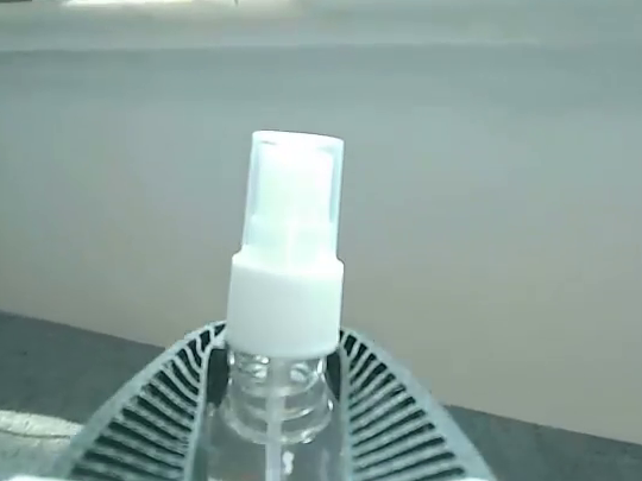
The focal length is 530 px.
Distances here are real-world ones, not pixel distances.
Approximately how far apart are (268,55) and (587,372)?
0.269 metres

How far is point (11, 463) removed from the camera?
344 millimetres

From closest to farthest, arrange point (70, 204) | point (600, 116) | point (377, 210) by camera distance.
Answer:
point (600, 116), point (377, 210), point (70, 204)

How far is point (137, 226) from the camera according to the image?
16.07 inches

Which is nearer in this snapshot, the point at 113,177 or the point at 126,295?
the point at 113,177

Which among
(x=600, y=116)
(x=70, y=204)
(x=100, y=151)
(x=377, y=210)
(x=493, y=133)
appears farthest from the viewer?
(x=70, y=204)

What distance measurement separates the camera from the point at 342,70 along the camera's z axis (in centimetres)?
30.3

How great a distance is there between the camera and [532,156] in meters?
0.287

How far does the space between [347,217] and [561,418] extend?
0.185 meters

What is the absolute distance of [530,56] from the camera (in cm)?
26.6

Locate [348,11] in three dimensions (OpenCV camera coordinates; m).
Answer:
(0.013, -0.110, 0.254)

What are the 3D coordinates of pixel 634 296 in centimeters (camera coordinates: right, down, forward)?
(17.2, 3.1, 29.9)

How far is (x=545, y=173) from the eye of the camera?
289 millimetres

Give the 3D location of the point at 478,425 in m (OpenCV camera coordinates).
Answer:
(0.102, 0.120, 0.355)

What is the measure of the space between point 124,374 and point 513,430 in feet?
0.932

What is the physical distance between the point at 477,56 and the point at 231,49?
131mm

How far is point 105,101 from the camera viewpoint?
0.371 m

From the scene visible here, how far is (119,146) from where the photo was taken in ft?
1.256

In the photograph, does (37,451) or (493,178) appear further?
(37,451)

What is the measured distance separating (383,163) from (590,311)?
14.5 centimetres

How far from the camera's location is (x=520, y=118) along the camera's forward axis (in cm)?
28.1

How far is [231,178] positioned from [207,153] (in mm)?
23

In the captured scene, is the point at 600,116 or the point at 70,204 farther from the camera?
the point at 70,204
